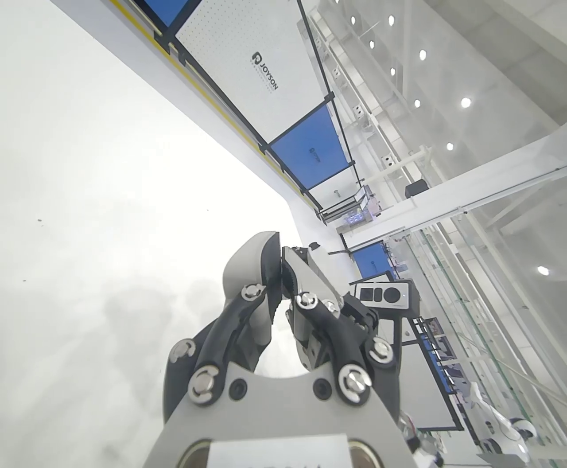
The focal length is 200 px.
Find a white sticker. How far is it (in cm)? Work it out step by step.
Location: (316, 450)
Opposite edges: (209, 451), (349, 451)
Size in the image = 349 - 209 = 140 px
Real size ≈ 3.4 cm
Distance from the camera = focal length · real size / size in the image = 200 · 3.4 / 140 = 4.9 cm
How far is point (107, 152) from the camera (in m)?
0.228
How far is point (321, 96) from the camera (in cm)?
220.5
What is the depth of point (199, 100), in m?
1.736
